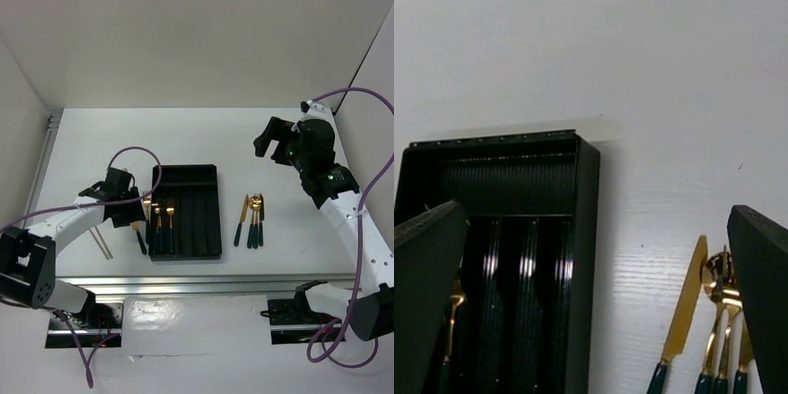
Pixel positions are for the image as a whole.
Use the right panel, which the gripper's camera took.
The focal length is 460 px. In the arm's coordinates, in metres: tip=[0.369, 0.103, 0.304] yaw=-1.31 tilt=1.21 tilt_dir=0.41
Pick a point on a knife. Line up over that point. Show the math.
Knife: pixel (679, 327)
Going straight down, the gripper lands at: (730, 270)
Offset right in the picture ~ -0.047 m
Offset up in the picture ~ -0.048 m
Picture right, in the arm's axes = (cos(yaw), sin(yaw)) = (cos(-1.31), sin(-1.31)) = (0.258, -0.966)
Picture up, in the arm's axes = (-sin(yaw), cos(yaw)) = (0.966, 0.258)
Move = offset right * picture right + offset up * picture up = -0.047 * (0.258, -0.966) + (-0.048) * (0.966, 0.258) = (-0.058, 0.033) m
Goal = tip + move = (0.369, 0.103) + (-0.058, 0.033) = (0.311, 0.136) m
Length of the move = sqrt((-0.058)**2 + 0.033**2) = 0.067 m
Lined up to begin with (within 0.02 m)? 0.067 >= 0.02, so no
